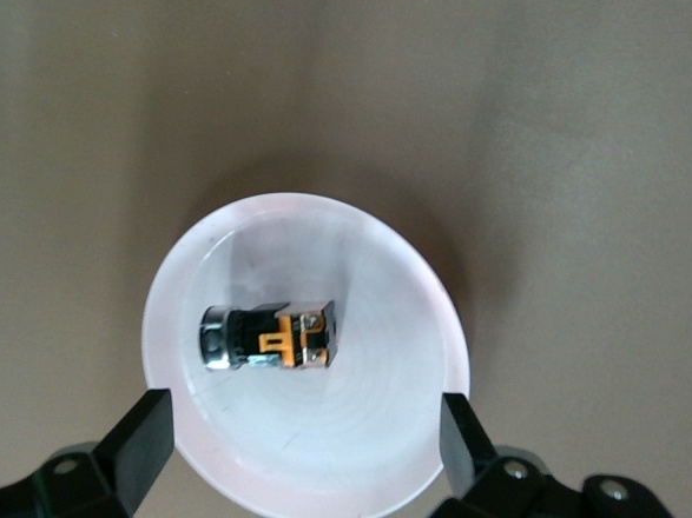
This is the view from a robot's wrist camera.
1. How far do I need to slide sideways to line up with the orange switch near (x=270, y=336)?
left: 2.3 centimetres
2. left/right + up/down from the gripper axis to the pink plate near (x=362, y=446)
right: 2.4 centimetres, then down: 6.8 centimetres
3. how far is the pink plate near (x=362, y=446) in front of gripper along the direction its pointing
8.4 centimetres
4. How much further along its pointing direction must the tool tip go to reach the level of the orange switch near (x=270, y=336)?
6.0 centimetres
